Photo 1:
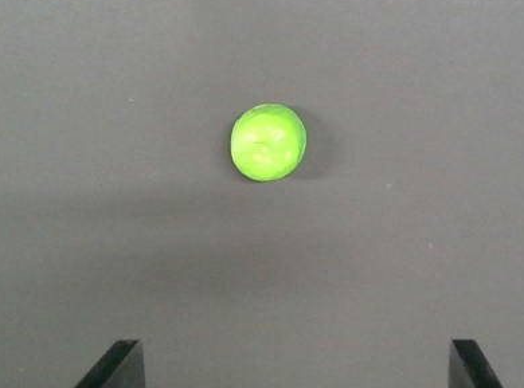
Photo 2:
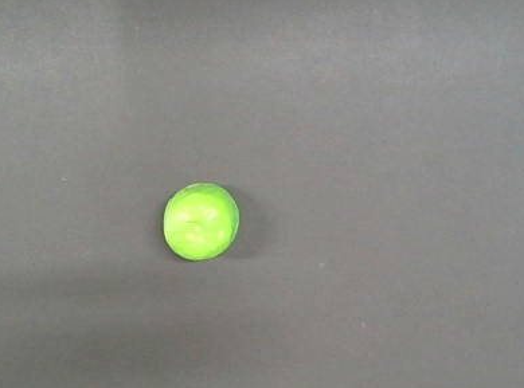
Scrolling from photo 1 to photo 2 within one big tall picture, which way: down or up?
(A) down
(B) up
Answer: (B)
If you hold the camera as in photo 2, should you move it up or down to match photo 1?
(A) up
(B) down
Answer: (B)
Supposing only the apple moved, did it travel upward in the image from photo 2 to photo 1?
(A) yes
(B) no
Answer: (A)
